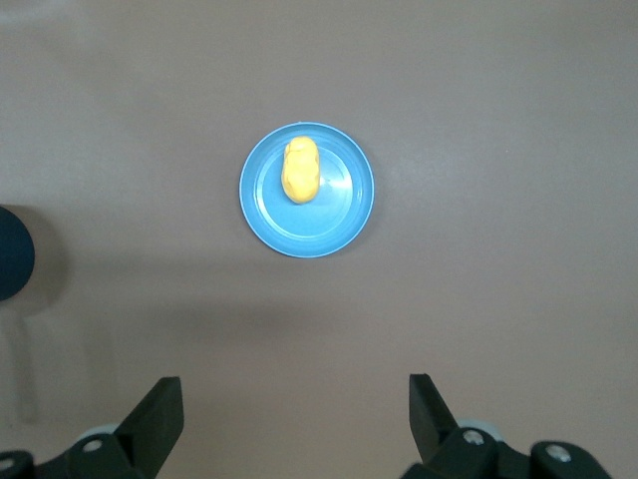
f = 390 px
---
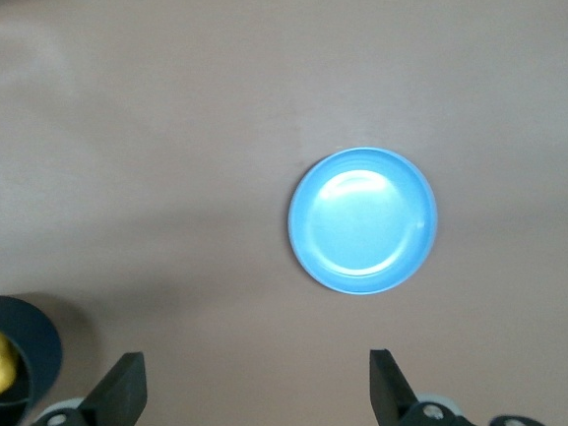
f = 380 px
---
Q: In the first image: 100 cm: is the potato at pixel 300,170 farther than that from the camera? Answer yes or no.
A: No
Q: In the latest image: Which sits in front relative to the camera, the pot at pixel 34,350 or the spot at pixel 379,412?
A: That would be the spot at pixel 379,412.
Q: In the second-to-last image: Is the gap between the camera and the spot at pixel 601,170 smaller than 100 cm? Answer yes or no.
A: Yes
